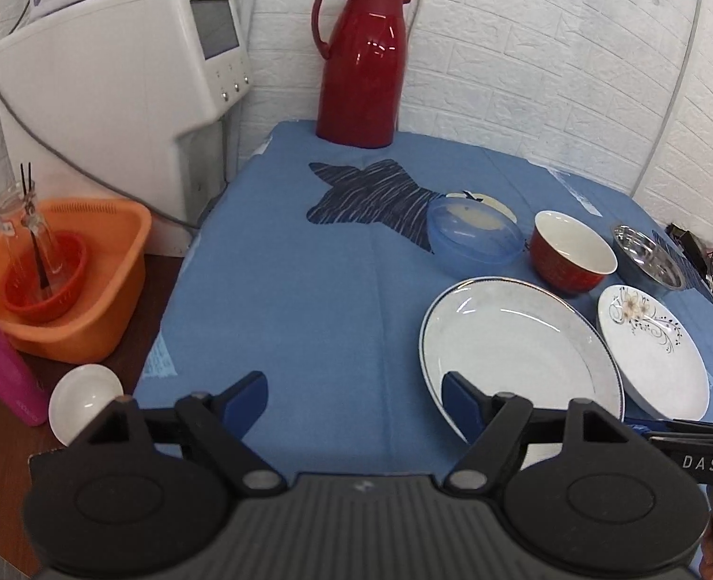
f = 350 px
### Compute the norm of the vector from the red thermos jug located at column 363, row 63 to the small white dish located at column 85, row 401. [cm] Tell me briefly.
They're about 61.7 cm apart.

### Compute the norm of the vector from the white appliance located at column 120, row 72 to the steel bowl located at column 649, row 257. [cm] Tell me briefly.
They're about 81.0 cm apart.

### Compute the norm of the vector from the flowered white plate located at column 653, row 351 to the translucent blue bowl located at column 474, row 235. [cm] Tell me briefly.
They're about 26.2 cm apart.

